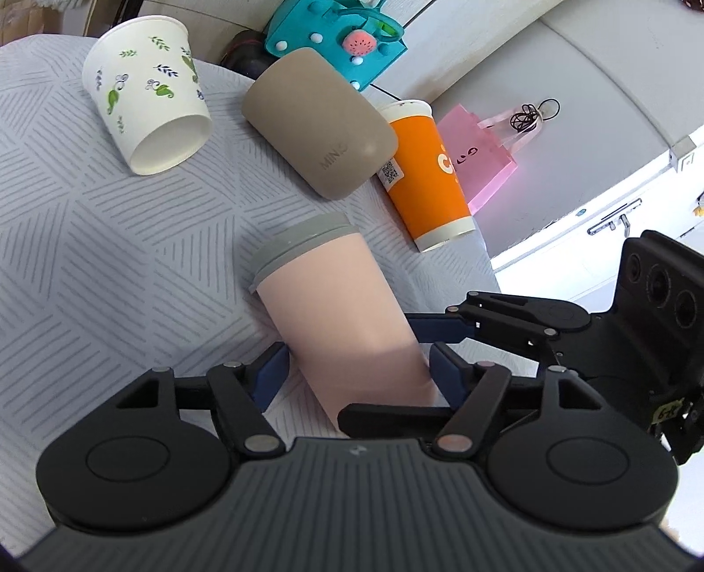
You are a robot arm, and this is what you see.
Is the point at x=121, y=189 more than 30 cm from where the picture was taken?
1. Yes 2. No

2.

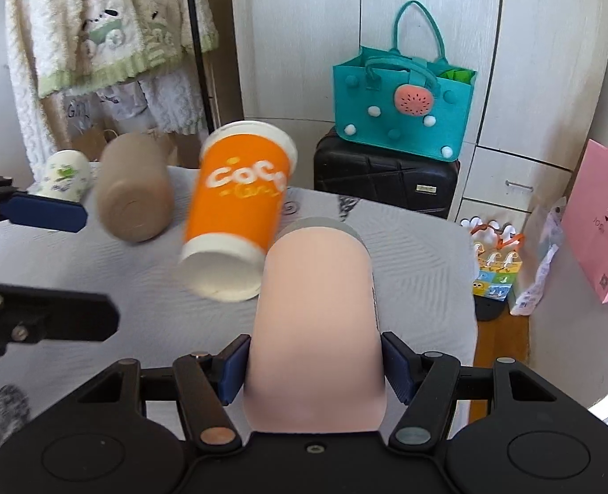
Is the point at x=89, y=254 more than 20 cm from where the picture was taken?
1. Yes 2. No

1.

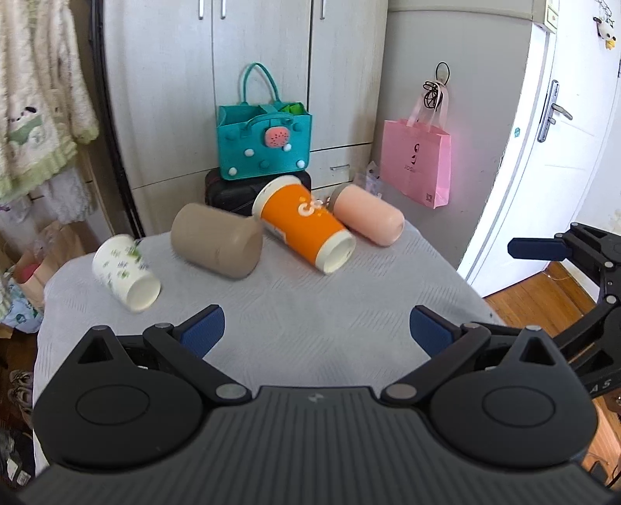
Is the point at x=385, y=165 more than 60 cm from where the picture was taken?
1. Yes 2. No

1.

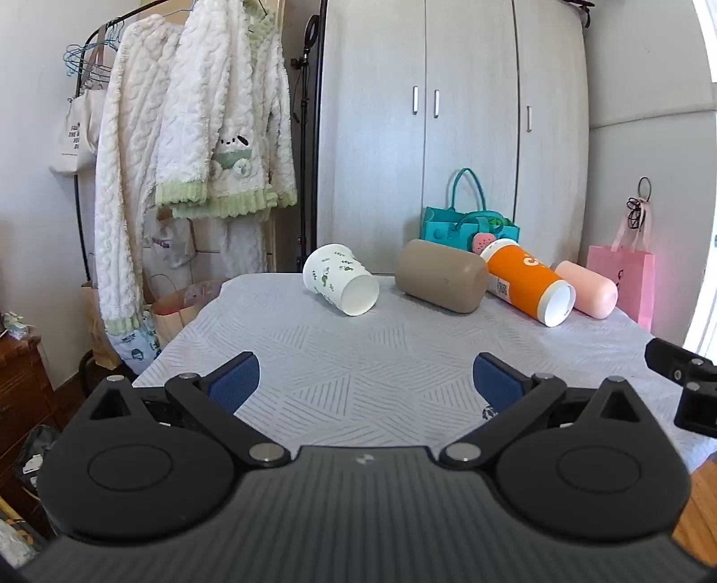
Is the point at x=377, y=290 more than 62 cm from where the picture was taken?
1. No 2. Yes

1.

